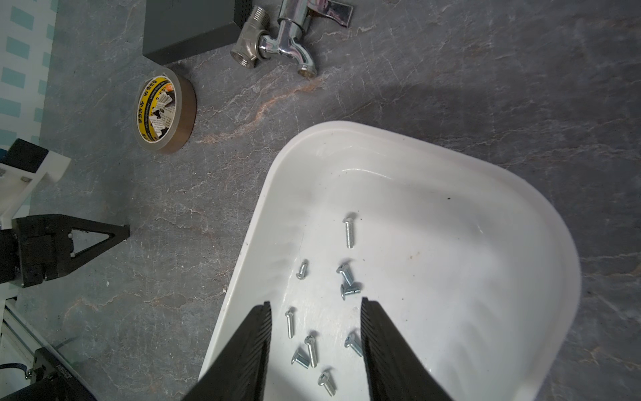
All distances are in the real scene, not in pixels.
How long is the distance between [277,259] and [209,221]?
11.8 cm

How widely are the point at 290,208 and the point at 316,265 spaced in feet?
0.190

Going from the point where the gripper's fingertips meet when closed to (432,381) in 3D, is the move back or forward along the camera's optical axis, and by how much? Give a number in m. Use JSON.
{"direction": "back", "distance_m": 0.035}

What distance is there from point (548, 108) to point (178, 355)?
0.415m

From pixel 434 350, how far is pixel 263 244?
0.145m

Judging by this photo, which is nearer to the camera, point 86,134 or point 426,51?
point 426,51

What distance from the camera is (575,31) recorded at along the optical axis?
0.475ft

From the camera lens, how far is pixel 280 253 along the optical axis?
0.195 metres

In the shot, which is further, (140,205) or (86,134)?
(86,134)

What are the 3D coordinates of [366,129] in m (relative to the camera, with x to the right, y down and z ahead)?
(0.029, -0.034, 0.129)

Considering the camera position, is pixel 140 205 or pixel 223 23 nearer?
pixel 223 23

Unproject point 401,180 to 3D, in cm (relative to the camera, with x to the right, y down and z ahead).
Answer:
(6.7, -1.0, 17.5)

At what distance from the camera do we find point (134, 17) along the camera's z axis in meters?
0.362

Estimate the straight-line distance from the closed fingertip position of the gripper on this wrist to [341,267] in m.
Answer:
0.099

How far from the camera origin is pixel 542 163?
147 mm

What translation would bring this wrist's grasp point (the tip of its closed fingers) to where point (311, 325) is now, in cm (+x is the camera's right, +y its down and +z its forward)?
(-0.4, 6.0, 10.7)

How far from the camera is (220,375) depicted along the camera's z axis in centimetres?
6.2

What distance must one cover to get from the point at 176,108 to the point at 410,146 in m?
0.278

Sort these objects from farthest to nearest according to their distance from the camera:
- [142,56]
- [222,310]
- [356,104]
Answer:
[142,56] > [356,104] > [222,310]

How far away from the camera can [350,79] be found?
205 mm

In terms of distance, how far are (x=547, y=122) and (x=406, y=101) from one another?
9.1 centimetres

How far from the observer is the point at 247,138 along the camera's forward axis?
24.9 centimetres

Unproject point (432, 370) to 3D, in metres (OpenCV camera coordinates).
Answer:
(0.085, 0.119, 0.162)

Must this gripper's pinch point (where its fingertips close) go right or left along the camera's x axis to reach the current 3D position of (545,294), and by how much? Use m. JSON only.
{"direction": "right", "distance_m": 0.101}

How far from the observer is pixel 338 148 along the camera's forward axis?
0.162m

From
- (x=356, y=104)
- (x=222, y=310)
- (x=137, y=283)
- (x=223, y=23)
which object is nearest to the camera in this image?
(x=222, y=310)

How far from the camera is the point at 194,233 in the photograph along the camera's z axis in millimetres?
274
